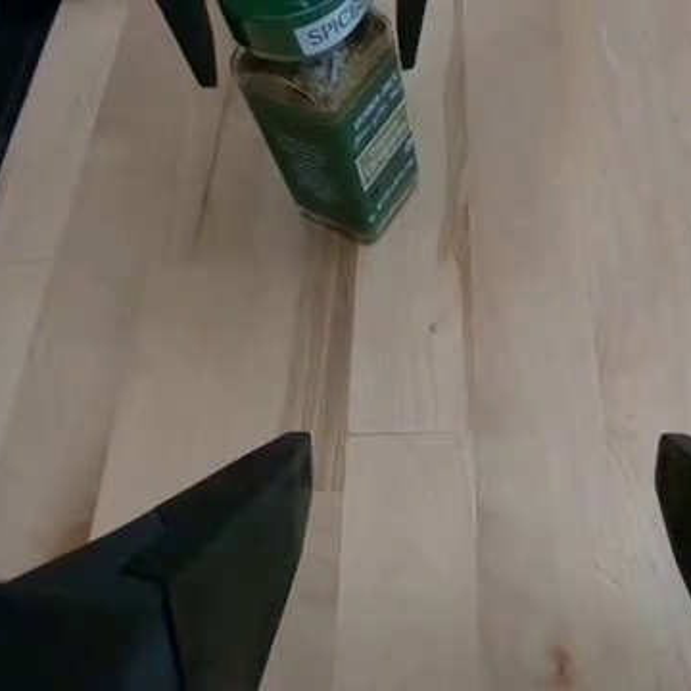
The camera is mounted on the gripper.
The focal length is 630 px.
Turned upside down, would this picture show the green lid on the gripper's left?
No.

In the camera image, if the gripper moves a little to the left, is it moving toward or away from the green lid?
Toward.

